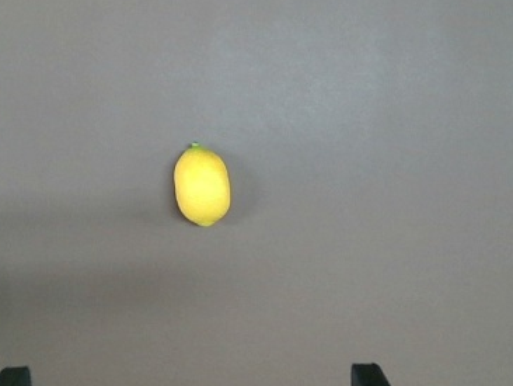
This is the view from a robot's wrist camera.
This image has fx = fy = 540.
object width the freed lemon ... 57 mm.
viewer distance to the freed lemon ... 573 mm.
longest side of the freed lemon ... 87 mm.
